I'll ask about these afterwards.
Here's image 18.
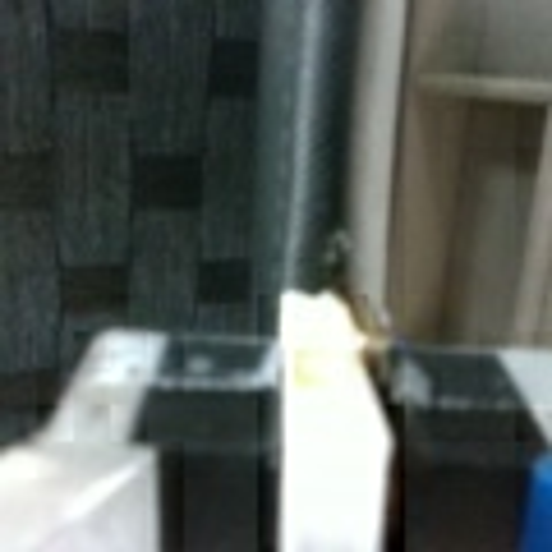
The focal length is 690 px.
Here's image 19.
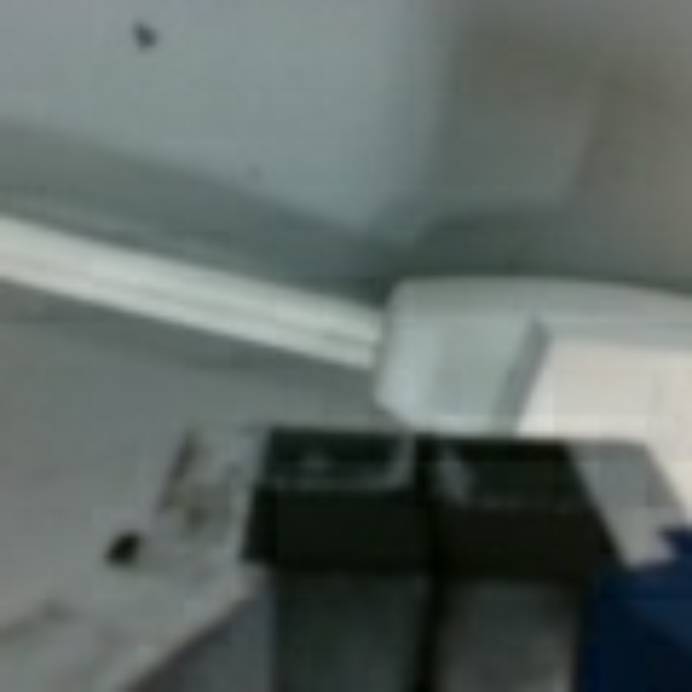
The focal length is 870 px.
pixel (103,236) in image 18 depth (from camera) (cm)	36.8
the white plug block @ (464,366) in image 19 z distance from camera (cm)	8.9
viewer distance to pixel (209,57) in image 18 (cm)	34.6
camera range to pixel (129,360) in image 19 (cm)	10.6
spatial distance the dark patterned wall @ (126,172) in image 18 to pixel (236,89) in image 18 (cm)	7.0
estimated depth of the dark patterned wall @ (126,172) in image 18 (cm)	35.7
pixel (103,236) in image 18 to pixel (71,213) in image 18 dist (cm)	2.0
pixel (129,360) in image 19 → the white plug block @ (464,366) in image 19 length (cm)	4.3
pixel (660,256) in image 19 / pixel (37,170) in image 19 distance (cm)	6.9
